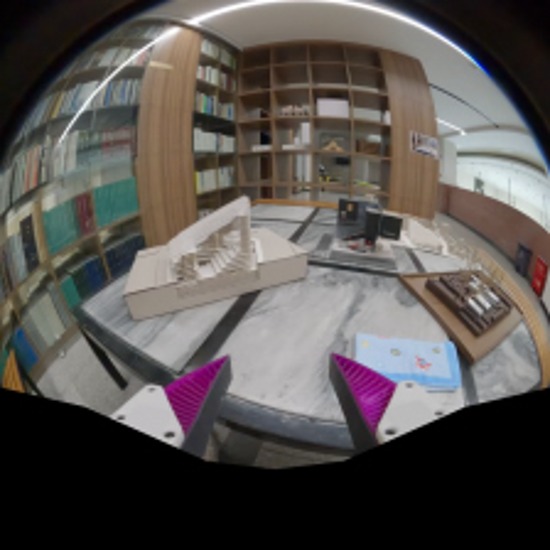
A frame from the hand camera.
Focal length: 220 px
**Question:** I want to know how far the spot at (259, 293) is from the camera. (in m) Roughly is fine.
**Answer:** 0.63

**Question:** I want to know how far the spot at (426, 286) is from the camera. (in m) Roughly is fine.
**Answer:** 0.61

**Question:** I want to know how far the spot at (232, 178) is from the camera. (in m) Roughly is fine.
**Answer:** 2.83

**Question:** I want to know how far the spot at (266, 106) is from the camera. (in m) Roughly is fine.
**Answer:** 2.93

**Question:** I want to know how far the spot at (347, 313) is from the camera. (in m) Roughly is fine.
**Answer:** 0.53

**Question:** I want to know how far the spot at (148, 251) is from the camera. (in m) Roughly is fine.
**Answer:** 0.71

